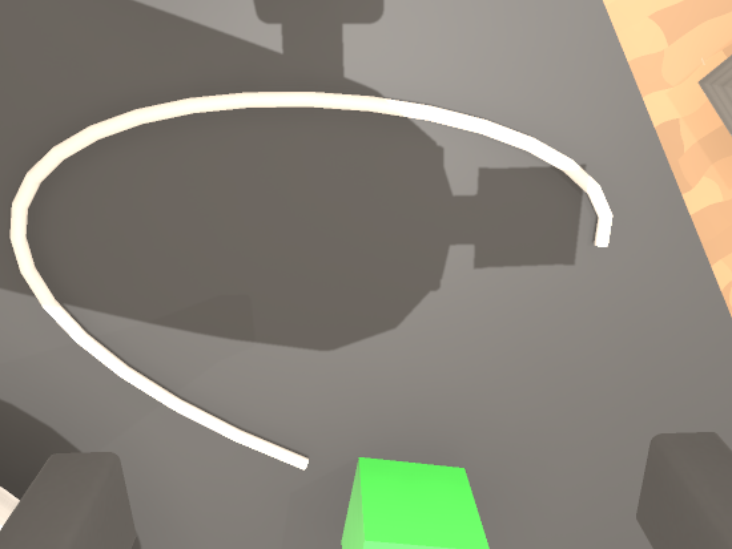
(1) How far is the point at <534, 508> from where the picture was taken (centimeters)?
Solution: about 23.1 cm
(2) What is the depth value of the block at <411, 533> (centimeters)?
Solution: about 18.8 cm
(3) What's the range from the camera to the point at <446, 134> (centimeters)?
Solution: about 17.8 cm
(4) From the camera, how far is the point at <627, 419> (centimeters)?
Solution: about 21.9 cm
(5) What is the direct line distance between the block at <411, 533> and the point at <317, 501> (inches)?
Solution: about 1.9 in
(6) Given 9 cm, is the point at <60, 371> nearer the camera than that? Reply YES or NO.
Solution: NO
